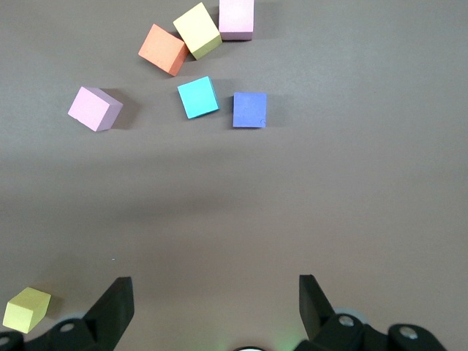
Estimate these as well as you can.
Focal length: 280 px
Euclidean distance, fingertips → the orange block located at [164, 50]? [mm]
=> About 448 mm from the orange block located at [164, 50].
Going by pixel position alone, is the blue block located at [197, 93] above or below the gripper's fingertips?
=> The blue block located at [197, 93] appears above the gripper's fingertips in the picture.
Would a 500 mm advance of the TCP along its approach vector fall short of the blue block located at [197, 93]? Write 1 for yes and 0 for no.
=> 0
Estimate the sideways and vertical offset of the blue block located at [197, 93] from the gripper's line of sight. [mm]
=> The offset is 54 mm to the left and 169 mm up.
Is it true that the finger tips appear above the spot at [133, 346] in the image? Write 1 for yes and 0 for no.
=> 1.
